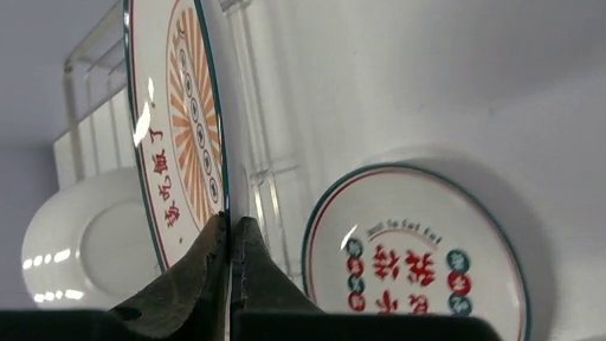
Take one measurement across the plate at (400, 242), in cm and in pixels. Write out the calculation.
Real size ~ 17.9 cm
Edge pixels: (309, 220), (524, 283)
Size in the image = sqrt((524 - 309)**2 + (283 - 220)**2) = 224 px
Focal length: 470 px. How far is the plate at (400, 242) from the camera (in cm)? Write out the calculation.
Distance from the camera = focal length * real size / size in the image = 470 * 17.9 / 224 = 37.6 cm
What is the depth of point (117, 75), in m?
0.677
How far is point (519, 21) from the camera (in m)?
0.311
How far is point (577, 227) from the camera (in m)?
0.293
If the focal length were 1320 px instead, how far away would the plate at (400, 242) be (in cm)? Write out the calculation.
Distance from the camera = focal length * real size / size in the image = 1320 * 17.9 / 224 = 105.5 cm
